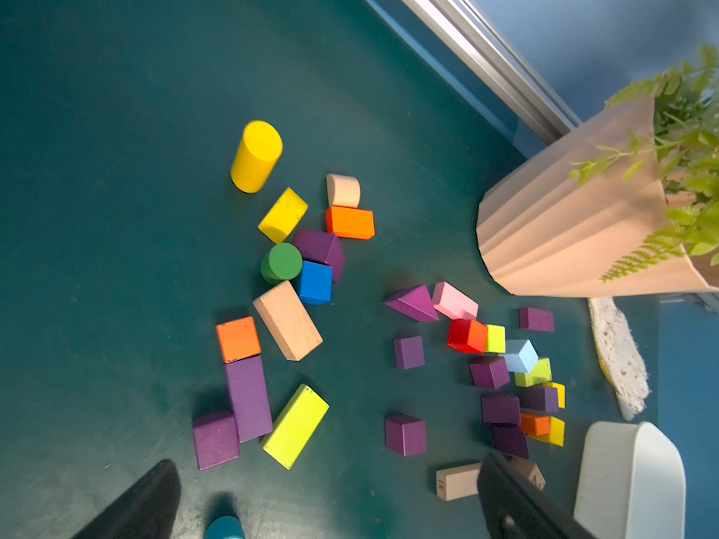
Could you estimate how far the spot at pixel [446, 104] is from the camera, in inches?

17.5 inches

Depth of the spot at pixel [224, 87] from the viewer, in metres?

0.280 metres

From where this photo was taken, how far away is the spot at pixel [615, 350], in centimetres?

56.5 centimetres

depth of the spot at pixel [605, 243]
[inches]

12.0 inches

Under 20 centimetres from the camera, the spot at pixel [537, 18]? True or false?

False

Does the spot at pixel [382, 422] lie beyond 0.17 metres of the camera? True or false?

True

